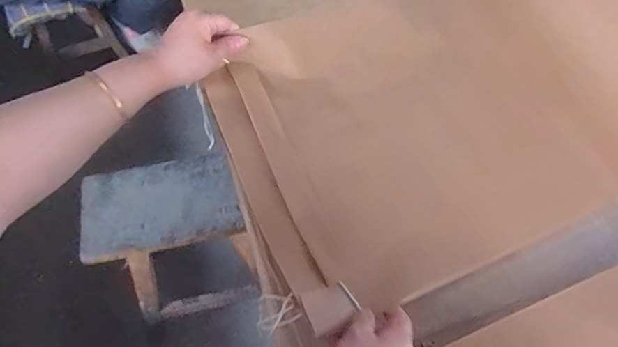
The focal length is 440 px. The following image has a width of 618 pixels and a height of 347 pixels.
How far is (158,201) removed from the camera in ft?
2.606

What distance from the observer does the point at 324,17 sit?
1.863 feet

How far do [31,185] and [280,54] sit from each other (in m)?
0.299

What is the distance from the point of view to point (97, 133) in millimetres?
428

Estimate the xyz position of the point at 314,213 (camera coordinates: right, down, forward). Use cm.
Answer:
(0.6, 4.4, 48.4)

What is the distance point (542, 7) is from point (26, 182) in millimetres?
641

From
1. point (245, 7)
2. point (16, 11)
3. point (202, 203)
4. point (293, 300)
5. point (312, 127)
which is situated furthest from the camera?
point (16, 11)

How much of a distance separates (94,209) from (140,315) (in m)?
0.313

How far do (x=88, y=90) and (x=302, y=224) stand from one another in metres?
0.251

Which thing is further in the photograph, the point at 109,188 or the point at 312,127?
the point at 109,188

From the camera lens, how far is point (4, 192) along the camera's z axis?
1.177 feet

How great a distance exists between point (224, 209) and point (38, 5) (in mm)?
729

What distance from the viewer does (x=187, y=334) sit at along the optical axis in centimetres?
98.9

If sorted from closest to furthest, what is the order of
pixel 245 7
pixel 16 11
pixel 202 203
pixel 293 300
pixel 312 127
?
1. pixel 293 300
2. pixel 312 127
3. pixel 245 7
4. pixel 202 203
5. pixel 16 11

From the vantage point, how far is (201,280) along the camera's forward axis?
98.8cm

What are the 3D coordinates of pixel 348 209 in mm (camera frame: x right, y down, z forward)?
(43, 39, 482)

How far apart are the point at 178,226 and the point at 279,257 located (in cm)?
34.8

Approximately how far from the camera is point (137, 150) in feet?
2.827

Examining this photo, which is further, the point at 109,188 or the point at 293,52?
the point at 109,188

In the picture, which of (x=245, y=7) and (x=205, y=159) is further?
(x=205, y=159)

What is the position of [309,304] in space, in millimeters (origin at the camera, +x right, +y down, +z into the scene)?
(0, 122, 409)

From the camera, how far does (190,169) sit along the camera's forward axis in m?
0.828

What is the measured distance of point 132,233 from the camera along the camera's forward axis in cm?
76.0
